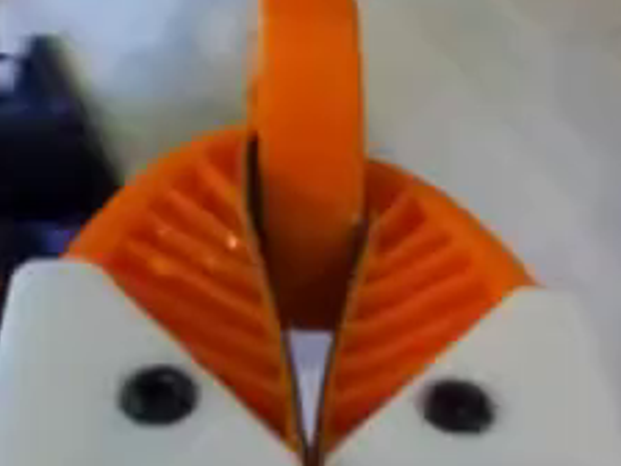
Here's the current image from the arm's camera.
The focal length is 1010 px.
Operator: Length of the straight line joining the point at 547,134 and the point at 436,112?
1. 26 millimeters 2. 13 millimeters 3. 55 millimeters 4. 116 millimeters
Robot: 3. 55 millimeters
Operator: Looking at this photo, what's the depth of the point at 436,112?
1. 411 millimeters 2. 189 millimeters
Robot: 1. 411 millimeters
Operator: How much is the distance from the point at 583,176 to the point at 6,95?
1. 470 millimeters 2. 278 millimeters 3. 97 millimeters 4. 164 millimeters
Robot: 1. 470 millimeters
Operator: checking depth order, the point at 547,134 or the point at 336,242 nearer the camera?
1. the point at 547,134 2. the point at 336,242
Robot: 2. the point at 336,242
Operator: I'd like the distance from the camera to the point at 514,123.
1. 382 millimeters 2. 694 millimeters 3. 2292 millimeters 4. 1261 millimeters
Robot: 1. 382 millimeters
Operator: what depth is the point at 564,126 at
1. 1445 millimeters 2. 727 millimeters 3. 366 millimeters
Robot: 3. 366 millimeters
